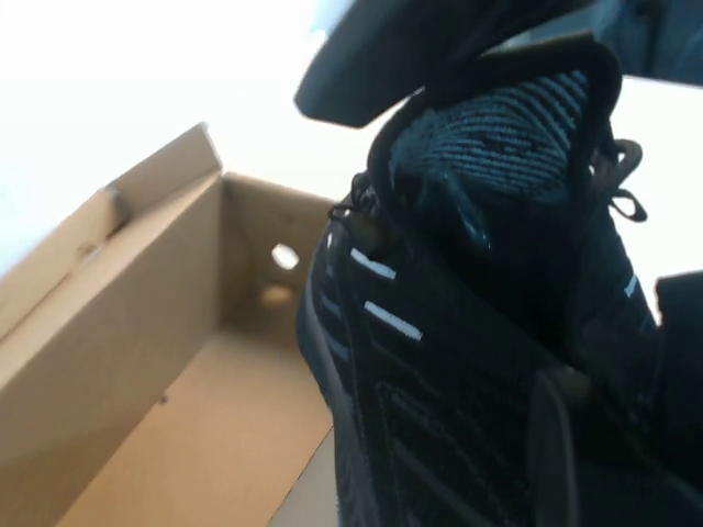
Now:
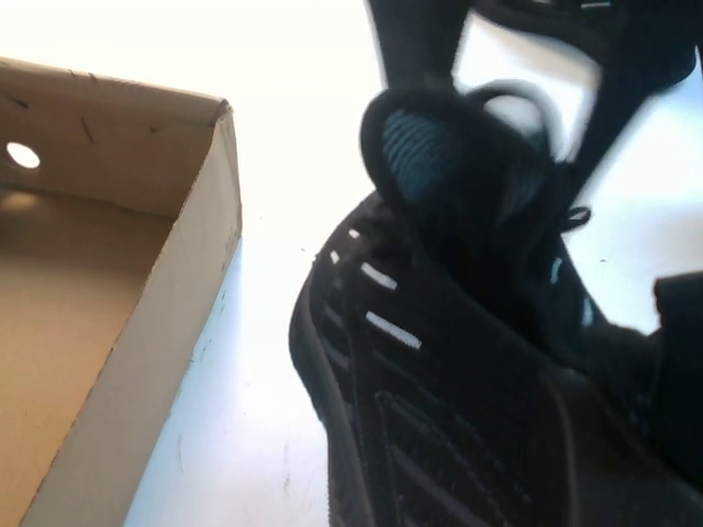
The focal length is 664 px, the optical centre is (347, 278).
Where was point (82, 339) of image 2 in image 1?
[306, 424]
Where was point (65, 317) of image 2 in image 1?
[295, 401]
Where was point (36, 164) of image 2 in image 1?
[295, 264]
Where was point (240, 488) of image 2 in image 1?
out of view
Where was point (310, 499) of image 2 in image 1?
out of view
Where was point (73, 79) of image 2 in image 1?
[327, 204]
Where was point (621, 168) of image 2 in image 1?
out of view
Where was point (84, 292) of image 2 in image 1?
[313, 381]
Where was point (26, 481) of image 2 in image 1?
out of view
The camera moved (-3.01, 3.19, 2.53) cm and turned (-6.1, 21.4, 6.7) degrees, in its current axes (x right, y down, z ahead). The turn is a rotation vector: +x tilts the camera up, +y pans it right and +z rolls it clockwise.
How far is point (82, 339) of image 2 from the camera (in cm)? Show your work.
Same point in image 1: (306, 424)
Lens distortion: small
Corrected for the turn = (306, 424) rotated by (6.1, -21.4, -6.7) degrees = (58, 380)
Parallax in y = 380 - 339 = 41 px
Pixels from centre = 380 - 278 = 102 px
Depth = (focal length * move down - pixels from centre * move ahead) / parallax = (664 * 3.19 - 102 * 2.53) / 41 = (2118.16 - 258.06) / 41 = 1860.1 / 41 = 45.4 cm
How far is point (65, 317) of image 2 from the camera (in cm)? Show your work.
Same point in image 1: (295, 401)
Lens distortion: small
Corrected for the turn = (295, 401) rotated by (6.1, -21.4, -6.7) degrees = (41, 358)
Parallax in y = 358 - 317 = 41 px
Pixels from centre = 358 - 278 = 80 px
Depth = (focal length * move down - pixels from centre * move ahead) / parallax = (664 * 3.19 - 80 * 2.53) / 41 = (2118.16 - 202.4) / 41 = 1915.76 / 41 = 46.7 cm
